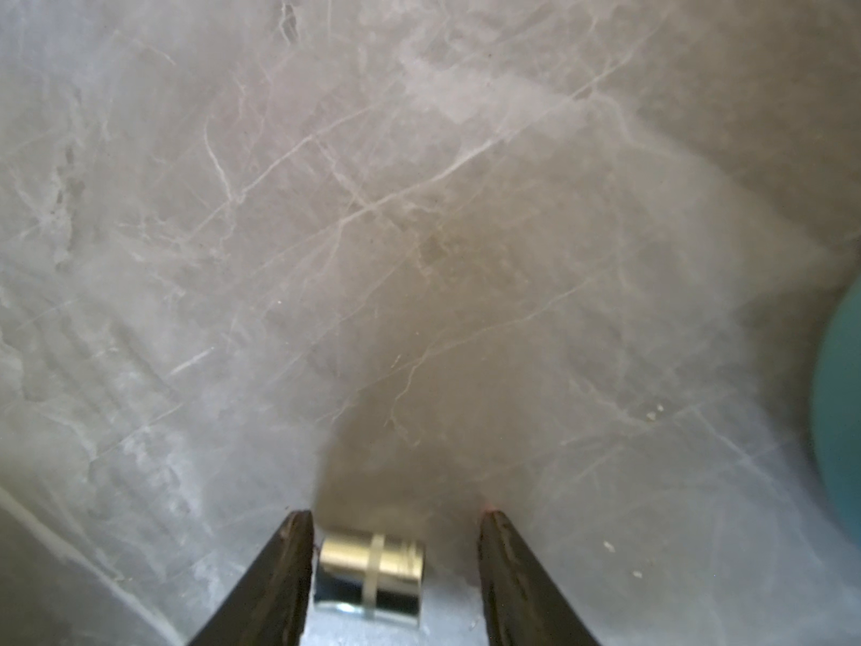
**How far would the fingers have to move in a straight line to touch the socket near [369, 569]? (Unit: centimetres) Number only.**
0.9

